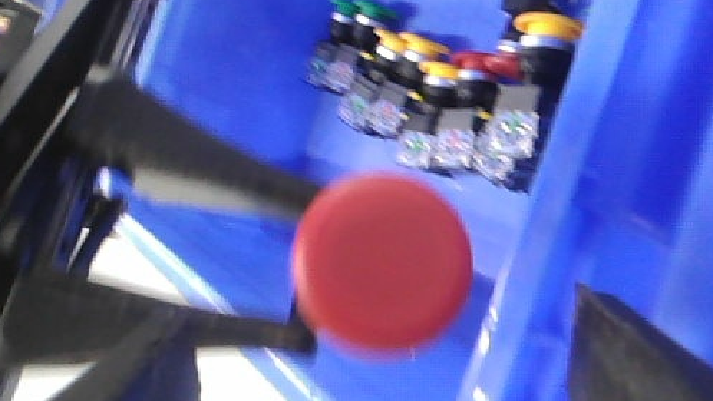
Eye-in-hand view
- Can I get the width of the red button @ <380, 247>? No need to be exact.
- I'd estimate 3 cm.
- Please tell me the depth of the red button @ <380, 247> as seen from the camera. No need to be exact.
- It's about 14 cm away.
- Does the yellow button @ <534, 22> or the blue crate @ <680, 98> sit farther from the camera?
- The yellow button sits farther back.
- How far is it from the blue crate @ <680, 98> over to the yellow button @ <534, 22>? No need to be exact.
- ~15 cm
